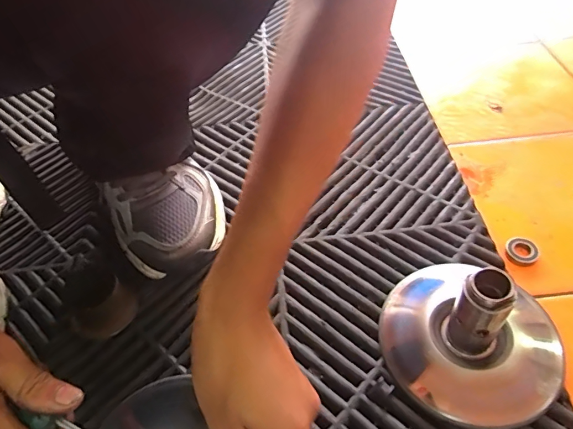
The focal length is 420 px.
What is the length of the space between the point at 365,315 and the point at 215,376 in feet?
0.51

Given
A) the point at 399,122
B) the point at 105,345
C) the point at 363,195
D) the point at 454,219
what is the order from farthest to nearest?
the point at 399,122 → the point at 363,195 → the point at 454,219 → the point at 105,345

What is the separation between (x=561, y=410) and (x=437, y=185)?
23.3 cm

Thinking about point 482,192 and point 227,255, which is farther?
point 482,192

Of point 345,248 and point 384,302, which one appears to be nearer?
point 384,302

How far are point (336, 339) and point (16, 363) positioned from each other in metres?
0.23

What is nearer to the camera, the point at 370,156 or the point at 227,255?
the point at 227,255

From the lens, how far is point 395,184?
46.4cm

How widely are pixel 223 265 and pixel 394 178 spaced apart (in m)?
0.26

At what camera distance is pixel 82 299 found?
391mm

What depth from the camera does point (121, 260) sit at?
1.411ft

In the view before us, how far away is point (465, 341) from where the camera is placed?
32.9cm

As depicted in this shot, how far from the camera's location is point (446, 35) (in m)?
1.17

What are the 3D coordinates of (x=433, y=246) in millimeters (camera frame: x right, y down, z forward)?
(139, 30, 400)

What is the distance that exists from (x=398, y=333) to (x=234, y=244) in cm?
16.4

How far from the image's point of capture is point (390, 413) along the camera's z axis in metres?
0.31

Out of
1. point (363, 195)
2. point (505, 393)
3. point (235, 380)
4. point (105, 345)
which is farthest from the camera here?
point (363, 195)

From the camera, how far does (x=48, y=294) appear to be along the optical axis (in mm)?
403

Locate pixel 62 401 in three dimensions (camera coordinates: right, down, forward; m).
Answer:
(-0.136, 0.113, 0.258)

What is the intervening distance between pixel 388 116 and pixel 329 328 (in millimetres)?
304

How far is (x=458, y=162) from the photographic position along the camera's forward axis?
18.84 inches

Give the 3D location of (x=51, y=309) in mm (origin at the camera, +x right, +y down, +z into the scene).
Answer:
(-217, 88, 394)

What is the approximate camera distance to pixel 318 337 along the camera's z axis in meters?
0.35
